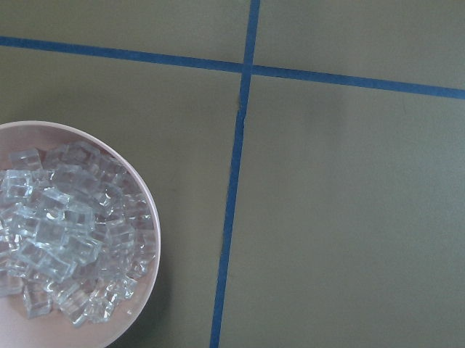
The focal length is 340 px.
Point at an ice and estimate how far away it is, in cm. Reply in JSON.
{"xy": [27, 159], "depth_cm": 31.8}
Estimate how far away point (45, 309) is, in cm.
32.1
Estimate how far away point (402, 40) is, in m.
0.359
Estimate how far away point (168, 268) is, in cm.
37.1
